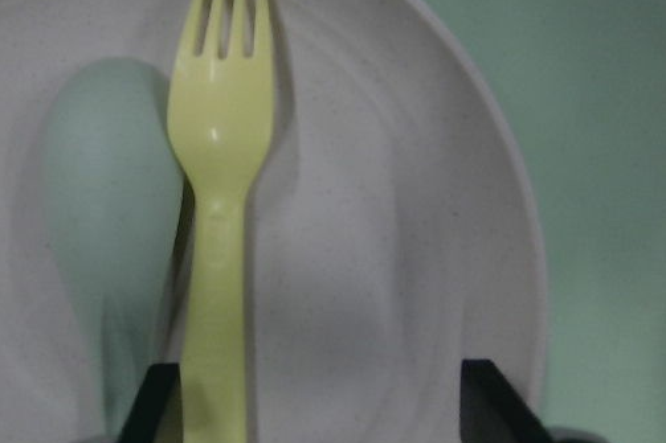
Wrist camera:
Input: Starting at the fork near <221, 85> in the picture, would you move down or up to reach the plate near <397, 251>?
Output: down
Input: Say right or left: which way should the fork near <221, 85> move to be centred horizontally in this photo?
Output: right
Input: left or right: which way does the fork near <221, 85> go to reach the plate near <397, 251>?
Output: right
